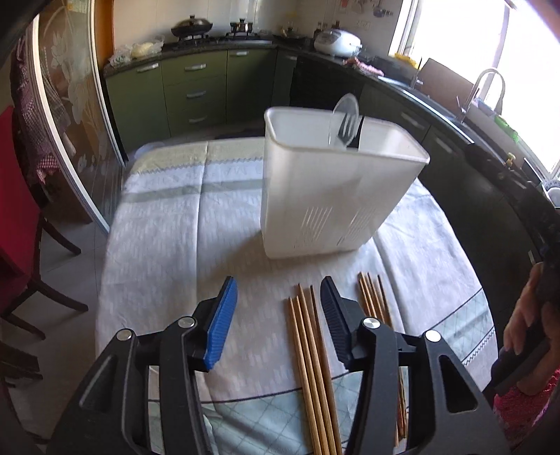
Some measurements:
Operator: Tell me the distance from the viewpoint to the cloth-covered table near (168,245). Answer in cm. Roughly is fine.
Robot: 25
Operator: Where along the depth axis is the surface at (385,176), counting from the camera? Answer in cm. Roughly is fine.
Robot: 16
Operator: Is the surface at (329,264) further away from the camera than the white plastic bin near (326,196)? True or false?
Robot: True.
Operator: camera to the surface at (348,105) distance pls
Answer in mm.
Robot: 159
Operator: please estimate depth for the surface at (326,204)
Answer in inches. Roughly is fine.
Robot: 7
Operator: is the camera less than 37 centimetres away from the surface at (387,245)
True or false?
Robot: True.
